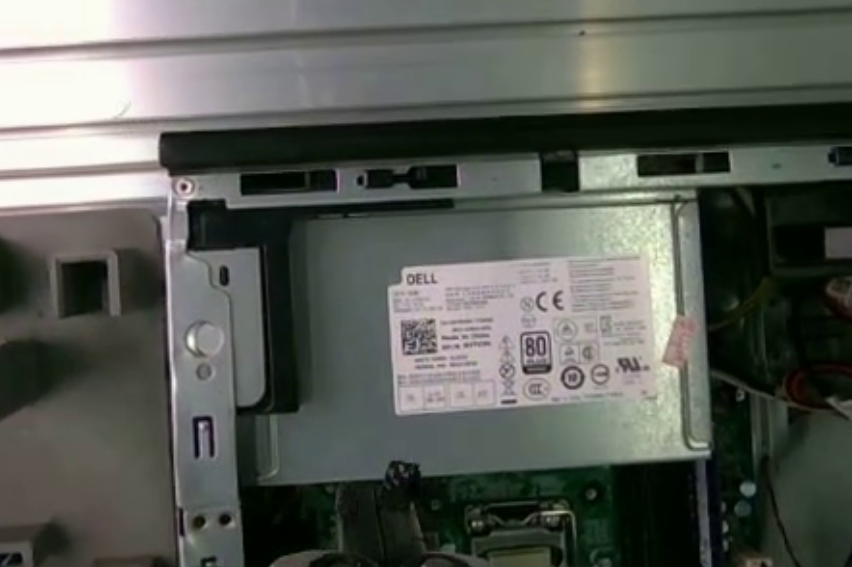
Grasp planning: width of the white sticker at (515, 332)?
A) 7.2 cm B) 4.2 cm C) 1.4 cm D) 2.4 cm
B
